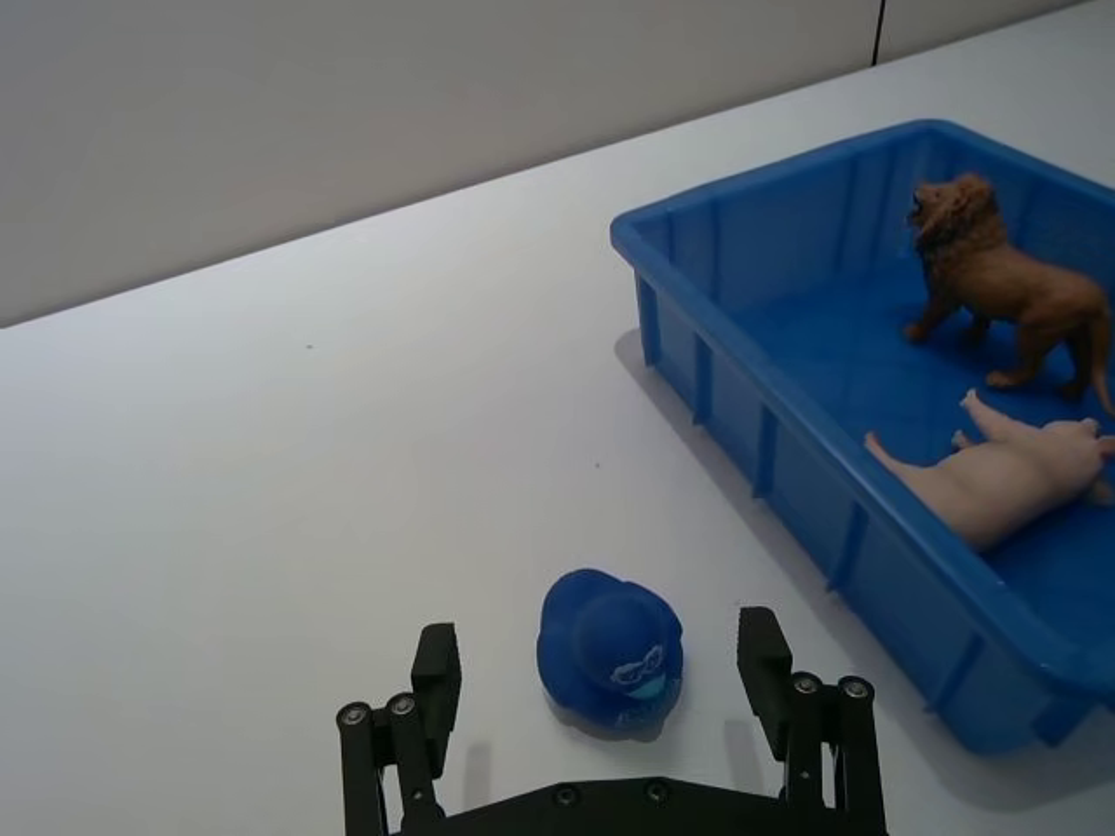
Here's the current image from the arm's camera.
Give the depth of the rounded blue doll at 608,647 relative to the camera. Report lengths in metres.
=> Around 0.190 m.
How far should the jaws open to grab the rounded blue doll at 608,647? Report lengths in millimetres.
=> Around 45 mm across.
